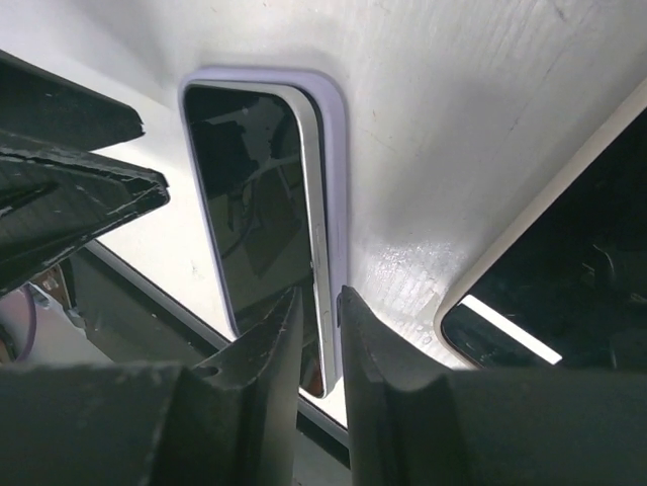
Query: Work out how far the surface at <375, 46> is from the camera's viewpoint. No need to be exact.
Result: Roughly 12 cm
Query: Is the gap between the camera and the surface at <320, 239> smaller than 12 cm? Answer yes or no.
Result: No
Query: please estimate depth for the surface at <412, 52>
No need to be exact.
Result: Roughly 12 cm
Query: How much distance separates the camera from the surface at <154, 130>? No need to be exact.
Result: Roughly 20 cm
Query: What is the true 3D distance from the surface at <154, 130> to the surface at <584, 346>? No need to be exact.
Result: Roughly 20 cm
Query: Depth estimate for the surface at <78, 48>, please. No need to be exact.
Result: Roughly 20 cm
